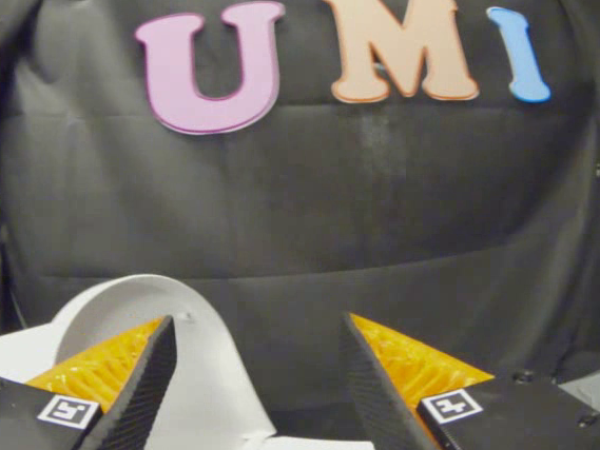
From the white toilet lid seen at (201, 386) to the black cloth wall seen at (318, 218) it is 15.4 inches.
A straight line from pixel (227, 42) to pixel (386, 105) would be 13.5 inches long.
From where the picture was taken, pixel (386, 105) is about 24.3 inches away.
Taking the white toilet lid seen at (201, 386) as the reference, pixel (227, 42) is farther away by 6.2 inches.
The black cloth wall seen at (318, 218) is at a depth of 25.4 inches.
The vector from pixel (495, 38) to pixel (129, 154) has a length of 34.4 inches.
